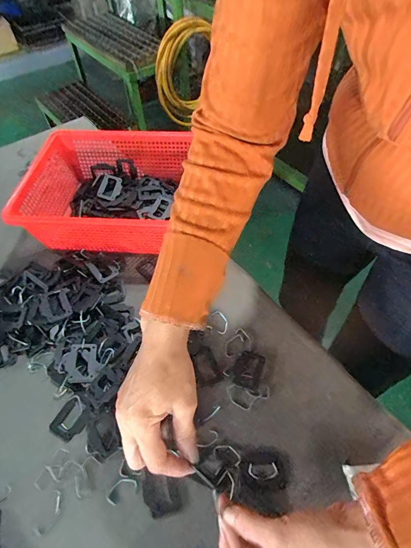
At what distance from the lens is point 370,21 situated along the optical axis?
190mm

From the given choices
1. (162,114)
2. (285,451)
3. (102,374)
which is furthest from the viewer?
(162,114)

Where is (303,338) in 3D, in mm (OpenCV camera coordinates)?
(139, 92, 456)

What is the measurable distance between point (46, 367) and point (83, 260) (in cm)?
16.6

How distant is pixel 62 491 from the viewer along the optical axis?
362 millimetres

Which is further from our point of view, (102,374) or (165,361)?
(102,374)

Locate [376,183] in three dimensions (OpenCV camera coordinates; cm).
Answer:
(18.2, -9.7, 34.5)

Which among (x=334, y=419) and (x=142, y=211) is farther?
(x=142, y=211)

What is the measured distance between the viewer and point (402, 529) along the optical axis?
20.8 centimetres

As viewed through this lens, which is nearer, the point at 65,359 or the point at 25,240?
the point at 65,359

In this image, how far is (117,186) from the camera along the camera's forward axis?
614mm

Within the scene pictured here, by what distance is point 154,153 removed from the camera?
62.9 cm

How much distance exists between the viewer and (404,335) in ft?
1.550

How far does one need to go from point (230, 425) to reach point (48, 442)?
221 millimetres

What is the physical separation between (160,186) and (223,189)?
0.369 meters

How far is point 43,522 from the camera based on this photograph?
34.9cm

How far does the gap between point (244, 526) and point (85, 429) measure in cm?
22.7

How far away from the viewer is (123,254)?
545mm

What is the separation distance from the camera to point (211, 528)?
33.9 centimetres

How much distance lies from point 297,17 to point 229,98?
0.228 ft

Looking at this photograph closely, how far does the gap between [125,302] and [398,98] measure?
0.414 metres

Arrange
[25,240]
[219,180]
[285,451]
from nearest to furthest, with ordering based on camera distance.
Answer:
[219,180] < [285,451] < [25,240]

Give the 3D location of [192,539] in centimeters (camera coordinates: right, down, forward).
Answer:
(-1.3, 27.8, 33.8)
